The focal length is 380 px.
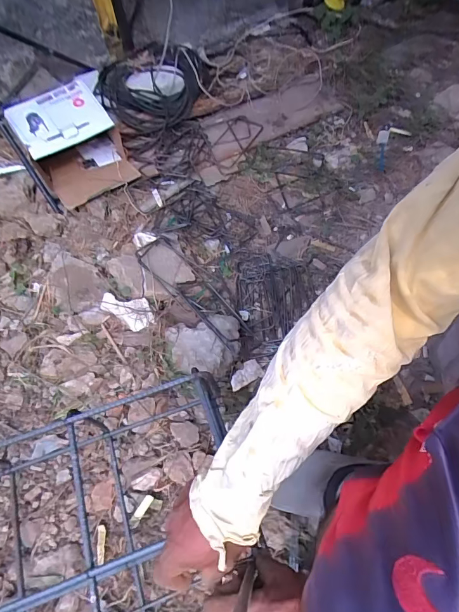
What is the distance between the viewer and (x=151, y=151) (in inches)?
42.04

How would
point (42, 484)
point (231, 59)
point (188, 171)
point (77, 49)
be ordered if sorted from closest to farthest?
point (42, 484), point (188, 171), point (77, 49), point (231, 59)

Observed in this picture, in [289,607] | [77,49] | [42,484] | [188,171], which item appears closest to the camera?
[289,607]

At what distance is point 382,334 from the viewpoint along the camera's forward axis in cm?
28.7

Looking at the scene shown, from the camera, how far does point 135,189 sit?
1.002 meters

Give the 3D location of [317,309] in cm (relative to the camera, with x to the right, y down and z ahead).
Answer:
(7.5, 0.3, 32.1)

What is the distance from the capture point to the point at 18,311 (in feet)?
2.799

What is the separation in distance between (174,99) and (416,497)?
3.847ft

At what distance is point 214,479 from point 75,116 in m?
0.917

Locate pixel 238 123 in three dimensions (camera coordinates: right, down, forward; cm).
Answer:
(2.8, -54.7, 112.6)

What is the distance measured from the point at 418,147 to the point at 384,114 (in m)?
0.160

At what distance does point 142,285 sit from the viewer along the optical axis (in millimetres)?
834

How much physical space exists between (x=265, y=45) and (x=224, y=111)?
412 millimetres

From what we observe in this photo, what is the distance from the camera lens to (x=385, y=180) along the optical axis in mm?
1027

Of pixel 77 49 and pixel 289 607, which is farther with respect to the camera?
pixel 77 49

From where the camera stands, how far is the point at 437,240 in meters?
0.246

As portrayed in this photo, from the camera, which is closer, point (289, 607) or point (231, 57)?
point (289, 607)

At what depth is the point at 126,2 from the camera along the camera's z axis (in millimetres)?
1096

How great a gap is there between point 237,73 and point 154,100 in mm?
316

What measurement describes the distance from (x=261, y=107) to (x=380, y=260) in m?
1.055

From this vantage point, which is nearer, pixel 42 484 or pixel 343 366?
pixel 343 366

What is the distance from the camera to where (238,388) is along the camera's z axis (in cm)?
76.2

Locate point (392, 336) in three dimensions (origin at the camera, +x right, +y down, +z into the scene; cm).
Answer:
(12.5, 2.4, 29.0)
